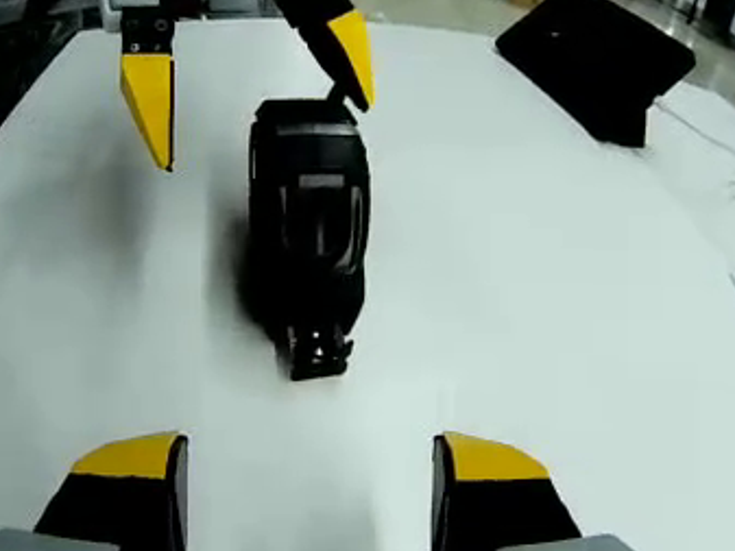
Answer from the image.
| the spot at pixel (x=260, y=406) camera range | 18 cm. |
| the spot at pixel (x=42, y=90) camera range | 32 cm. |
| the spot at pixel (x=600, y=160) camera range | 38 cm. |
